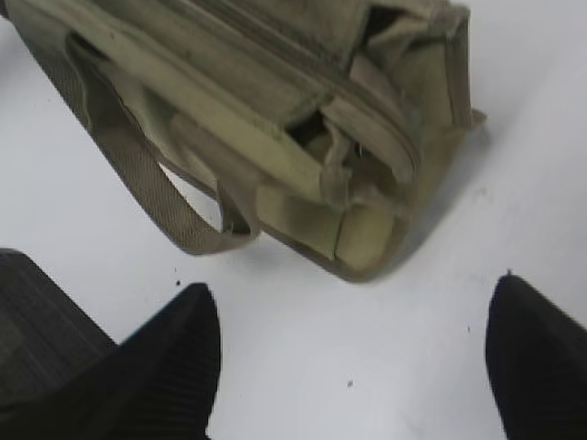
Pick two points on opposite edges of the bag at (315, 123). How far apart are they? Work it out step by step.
Actual size ≈ 28.2 cm
Opposite edges: (80, 123), (482, 123)
Size in pixels = 482 − 80 = 402 px
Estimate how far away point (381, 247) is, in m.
0.37
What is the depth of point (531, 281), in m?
0.38
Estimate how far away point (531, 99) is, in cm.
43.1
